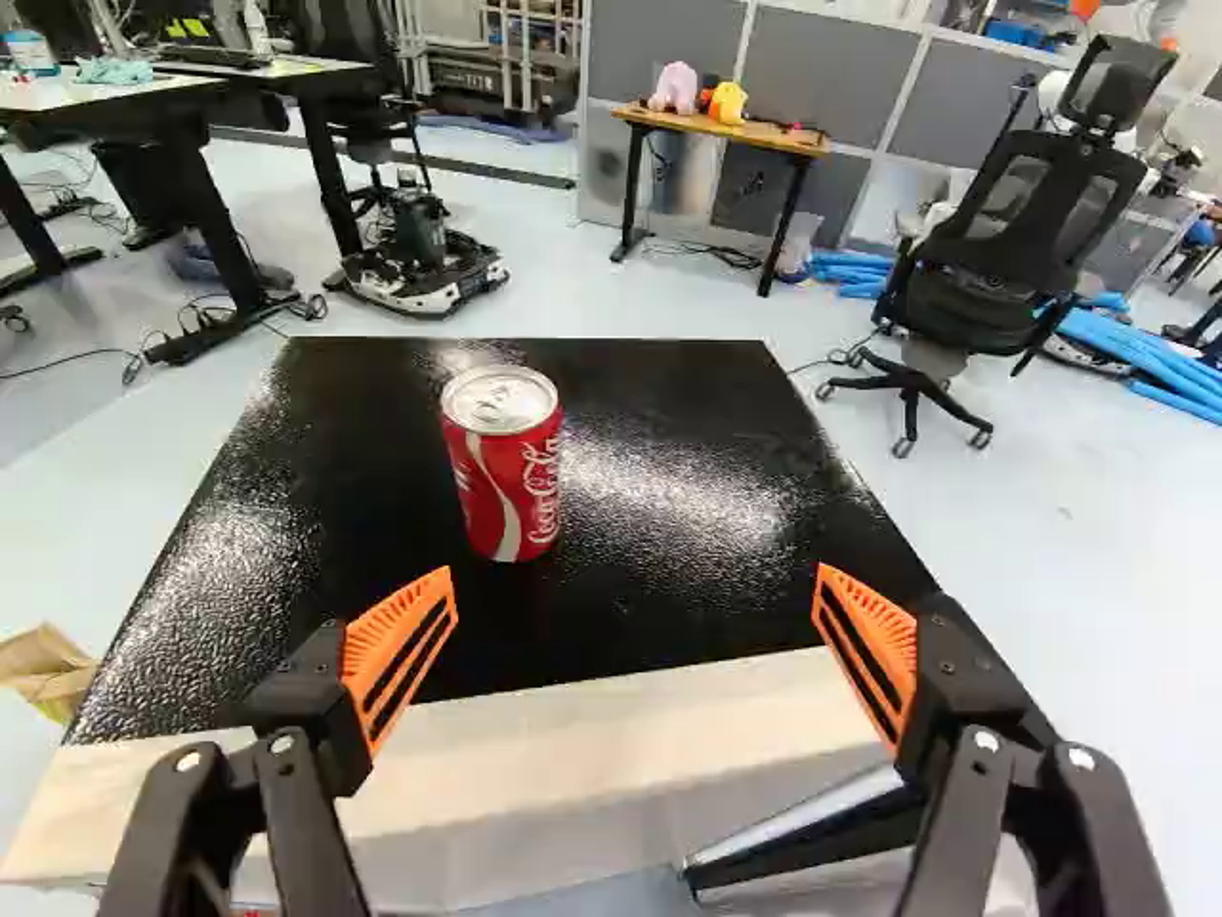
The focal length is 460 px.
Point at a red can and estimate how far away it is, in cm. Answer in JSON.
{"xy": [499, 409], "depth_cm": 22.2}
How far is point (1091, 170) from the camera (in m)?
1.10
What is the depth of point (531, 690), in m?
0.23
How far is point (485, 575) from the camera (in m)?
0.27
